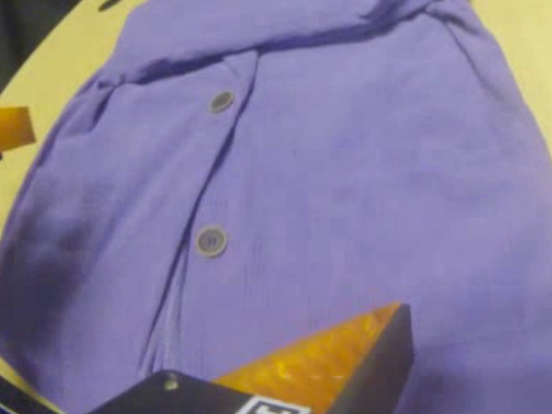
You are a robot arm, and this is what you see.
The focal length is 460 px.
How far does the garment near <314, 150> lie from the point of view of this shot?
It's 29.7 cm away.
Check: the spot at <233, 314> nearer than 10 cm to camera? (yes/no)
No.
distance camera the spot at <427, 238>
It's 22.7 cm away.
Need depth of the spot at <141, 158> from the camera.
Around 37.1 cm.
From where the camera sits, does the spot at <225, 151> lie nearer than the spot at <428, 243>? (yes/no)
No.
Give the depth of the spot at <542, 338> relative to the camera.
About 17.2 cm from the camera.
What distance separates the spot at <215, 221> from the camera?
The spot at <215, 221> sits about 29.8 cm away.
